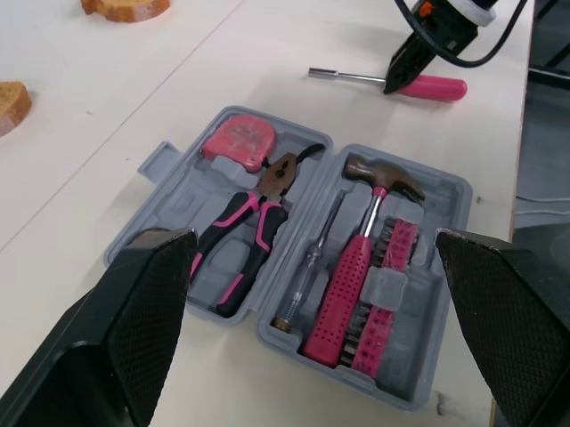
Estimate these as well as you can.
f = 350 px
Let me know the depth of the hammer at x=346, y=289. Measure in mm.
258 millimetres

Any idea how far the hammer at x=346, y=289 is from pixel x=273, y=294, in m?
0.05 metres

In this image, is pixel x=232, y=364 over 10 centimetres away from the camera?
Yes

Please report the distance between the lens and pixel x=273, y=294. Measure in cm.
26 centimetres

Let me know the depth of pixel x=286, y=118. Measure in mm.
381 millimetres

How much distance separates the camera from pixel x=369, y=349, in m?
0.24 metres

